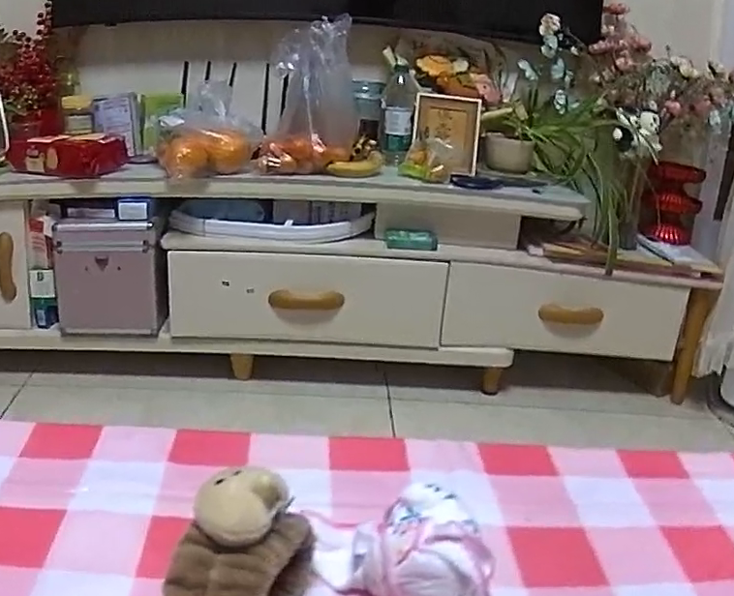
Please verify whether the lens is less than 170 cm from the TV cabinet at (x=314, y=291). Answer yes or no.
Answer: yes
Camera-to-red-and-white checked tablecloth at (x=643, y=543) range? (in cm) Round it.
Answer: 39 cm, roughly.
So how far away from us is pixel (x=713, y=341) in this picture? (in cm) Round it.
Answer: Around 140 cm.
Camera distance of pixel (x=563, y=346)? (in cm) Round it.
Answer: Around 140 cm.
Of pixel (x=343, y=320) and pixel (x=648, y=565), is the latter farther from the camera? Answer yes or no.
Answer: no
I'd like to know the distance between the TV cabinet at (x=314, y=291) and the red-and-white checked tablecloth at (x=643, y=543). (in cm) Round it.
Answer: About 97 cm, straight-line.
